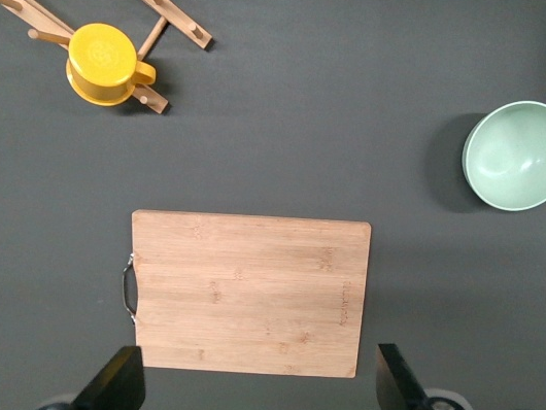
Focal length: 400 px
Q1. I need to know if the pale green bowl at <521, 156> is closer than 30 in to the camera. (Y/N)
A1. Y

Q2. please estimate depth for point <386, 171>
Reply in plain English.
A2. Maybe 21.4 in.

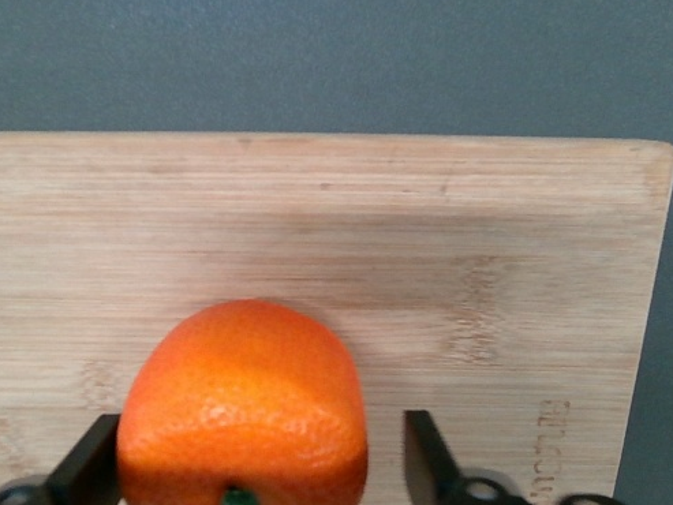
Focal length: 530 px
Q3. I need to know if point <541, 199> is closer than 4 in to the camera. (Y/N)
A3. N

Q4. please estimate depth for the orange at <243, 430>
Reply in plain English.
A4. Maybe 4.6 in.

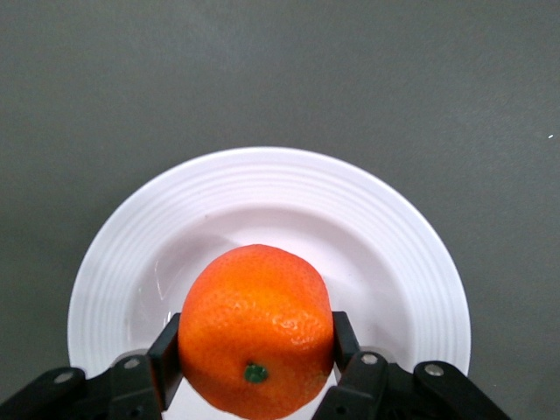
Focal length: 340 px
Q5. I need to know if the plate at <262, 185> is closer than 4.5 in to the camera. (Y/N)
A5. N

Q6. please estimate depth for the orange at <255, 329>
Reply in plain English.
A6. Maybe 4.7 in.

